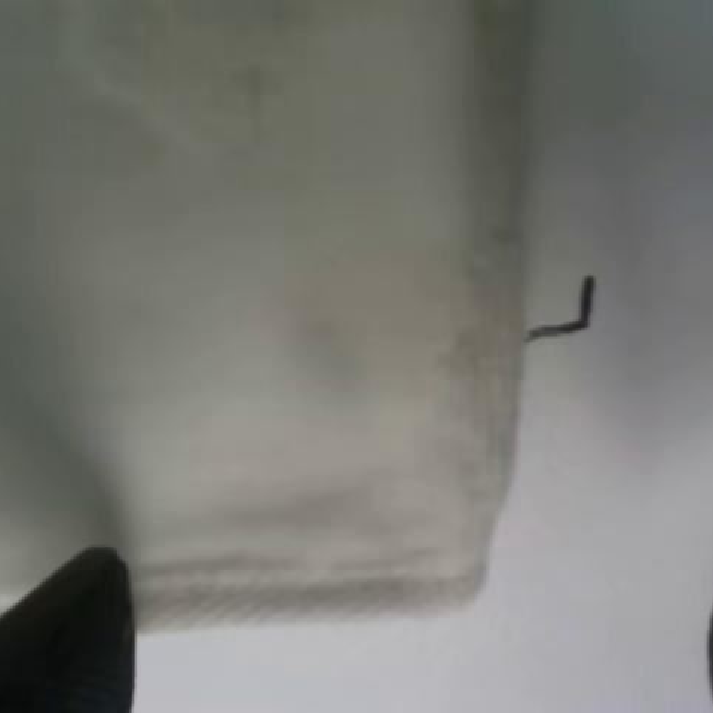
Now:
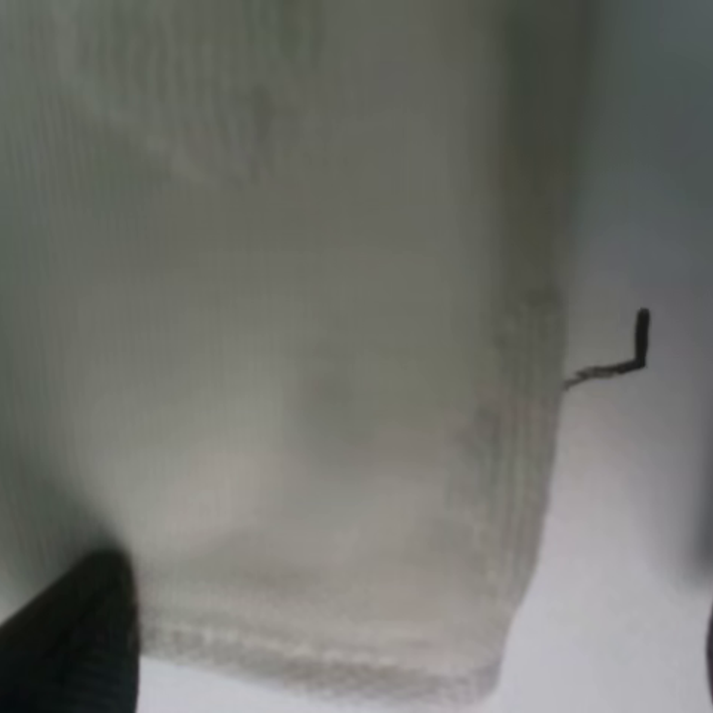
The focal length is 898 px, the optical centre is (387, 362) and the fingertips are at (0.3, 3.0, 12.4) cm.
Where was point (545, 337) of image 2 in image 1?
[511, 271]
